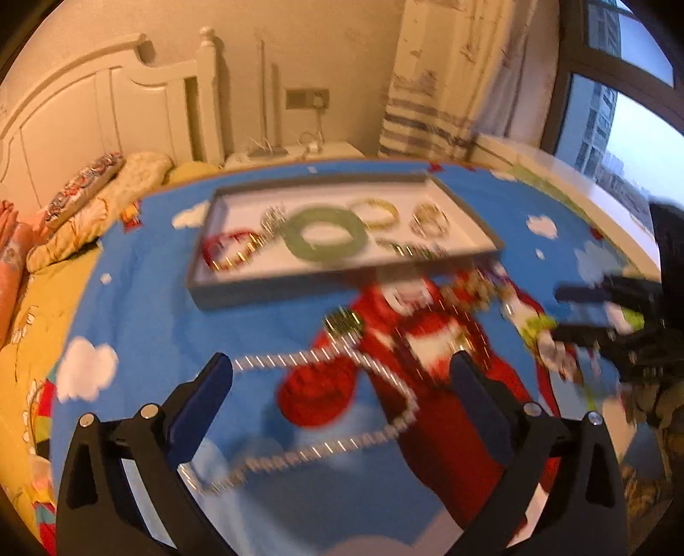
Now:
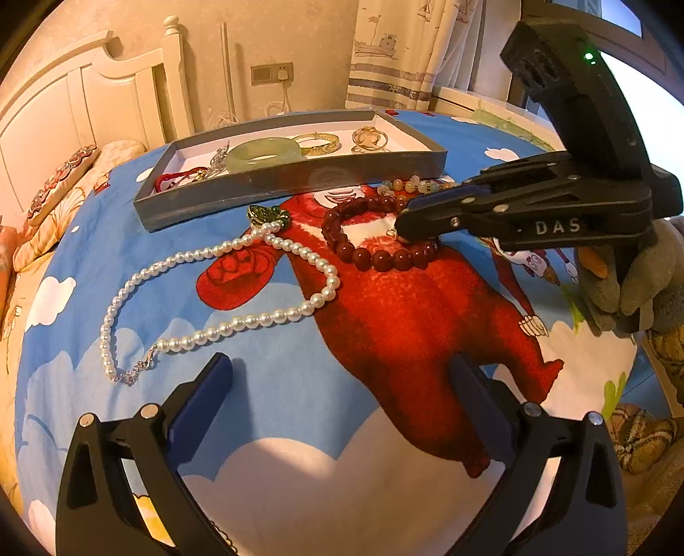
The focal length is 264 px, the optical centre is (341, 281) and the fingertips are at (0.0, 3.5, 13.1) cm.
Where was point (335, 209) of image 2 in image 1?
[406, 316]
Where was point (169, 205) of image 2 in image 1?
[228, 290]
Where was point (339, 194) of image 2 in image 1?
[408, 297]
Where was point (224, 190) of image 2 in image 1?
[289, 282]
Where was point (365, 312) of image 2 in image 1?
[439, 434]
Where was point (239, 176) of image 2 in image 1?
[307, 274]
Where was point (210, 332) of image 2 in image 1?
[302, 454]
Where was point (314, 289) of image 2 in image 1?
[395, 411]
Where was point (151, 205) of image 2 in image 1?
[207, 288]
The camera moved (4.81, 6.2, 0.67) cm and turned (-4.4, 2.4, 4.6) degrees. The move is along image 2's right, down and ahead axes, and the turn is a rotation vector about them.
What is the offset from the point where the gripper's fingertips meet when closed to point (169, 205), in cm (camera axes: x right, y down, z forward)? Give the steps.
Same point in image 1: (228, 290)
Lens distortion: too large to triangulate
Depth by eye ≈ 17.1 cm
Right of the camera ≈ -13.7 cm
Down from the camera ≈ -6.1 cm
From the fingertips = (right, down, depth) − fingertips = (-13.7, -6.1, 17.1) − (0.0, 3.5, 13.1) = (-13.7, -9.6, 4.0) cm
Is that point where the fingertips would close? no
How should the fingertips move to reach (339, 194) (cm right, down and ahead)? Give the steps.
Same point in image 1: (408, 297)
Lens distortion: small
Corrected for the turn = (408, 297) rotated by (4.4, -2.4, -4.6) degrees = (397, 272)
Shift in y = 272 − 194 = 78 px
Pixels from centre = 272 − 281 = -9 px
Depth = (focal length × move down − pixels from centre × move ahead) ÷ shift = (264 × 6.2 − (-9) × 0.67) ÷ 78 = (1636.8 − (-6.03)) ÷ 78 = 1642.83 ÷ 78 = 21.1 cm
Right of the camera ≈ -0.1 cm
Down from the camera ≈ -7.2 cm
From the fingertips = (right, down, depth) − fingertips = (-0.1, -7.2, 21.1) − (0.0, 3.5, 13.1) = (-0.1, -10.7, 8.0) cm
Is that point where the fingertips would close? no
